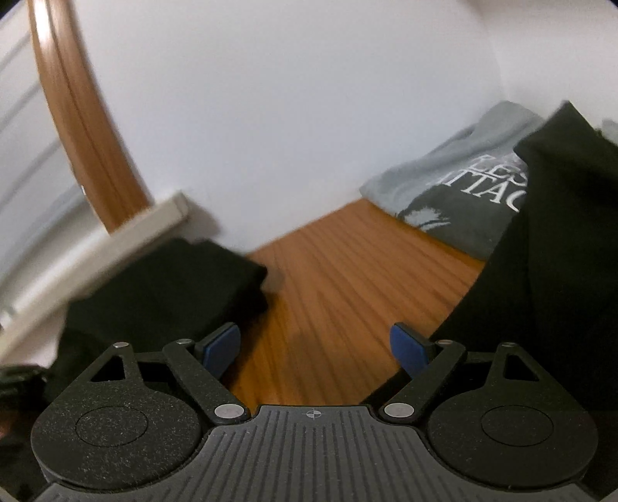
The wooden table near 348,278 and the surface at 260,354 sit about 9.5 cm from each other.
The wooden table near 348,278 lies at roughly 24.2 cm from the camera.
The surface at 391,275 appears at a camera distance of 22.2 cm.
